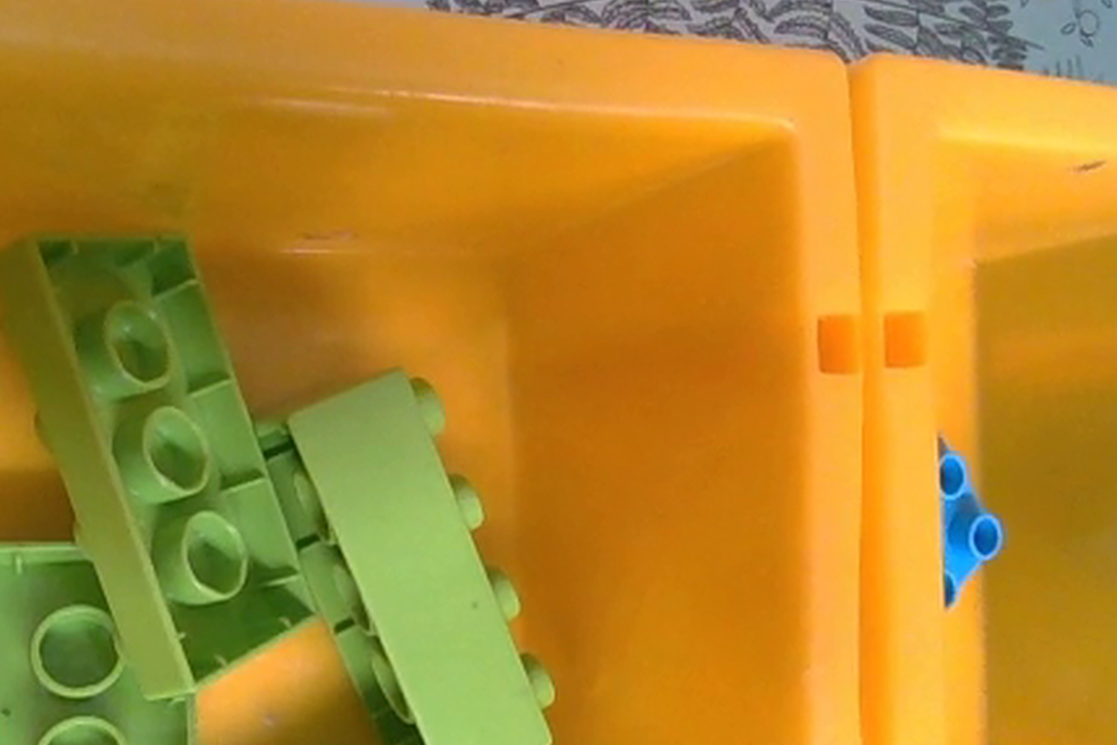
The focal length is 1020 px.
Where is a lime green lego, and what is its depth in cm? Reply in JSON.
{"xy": [147, 428], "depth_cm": 14.1}
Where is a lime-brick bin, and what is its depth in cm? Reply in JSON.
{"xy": [610, 259], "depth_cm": 15.5}
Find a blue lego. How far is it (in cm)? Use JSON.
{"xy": [975, 535], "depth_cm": 21.0}
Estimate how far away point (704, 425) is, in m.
0.14
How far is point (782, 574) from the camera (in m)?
0.13
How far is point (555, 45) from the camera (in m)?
0.11
